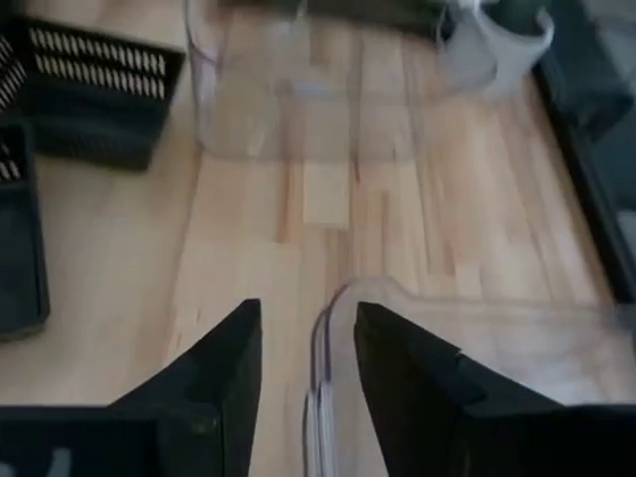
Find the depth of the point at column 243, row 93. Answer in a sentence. In this image, the depth of the point at column 243, row 93 is roughly 429 mm.
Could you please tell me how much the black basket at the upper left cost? Sorry, the photo can't show that.
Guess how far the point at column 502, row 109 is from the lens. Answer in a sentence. Relative to the camera, the point at column 502, row 109 sits at a depth of 534 mm.
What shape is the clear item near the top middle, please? It looks roughly rectangular with rounded corners.
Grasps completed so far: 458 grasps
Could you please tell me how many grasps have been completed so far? So far, 458 grasps have been completed.
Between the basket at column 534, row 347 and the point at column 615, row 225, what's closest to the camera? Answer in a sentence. Measured from the camera, the closer of the basket at column 534, row 347 and the point at column 615, row 225 is the basket at column 534, row 347.
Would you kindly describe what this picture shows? A black two-fingered gripper is above a light wooden surface holding clear plastic items, black slotted baskets at the left and a white object at the upper right, all somewhat blurry.
